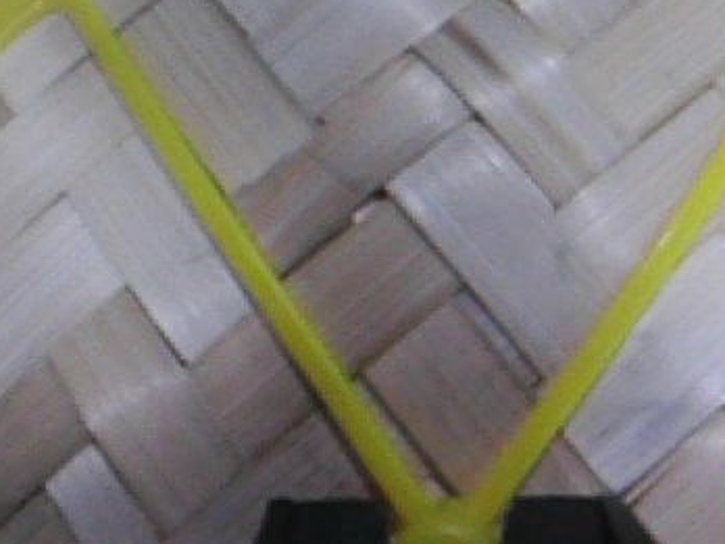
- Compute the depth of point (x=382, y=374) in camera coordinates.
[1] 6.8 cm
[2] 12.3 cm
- [2]
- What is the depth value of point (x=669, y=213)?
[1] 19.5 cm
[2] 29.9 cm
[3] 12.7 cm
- [3]
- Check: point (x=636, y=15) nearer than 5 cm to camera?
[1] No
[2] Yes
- [1]
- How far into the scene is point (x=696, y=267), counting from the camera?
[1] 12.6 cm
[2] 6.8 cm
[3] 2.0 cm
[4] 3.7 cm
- [1]
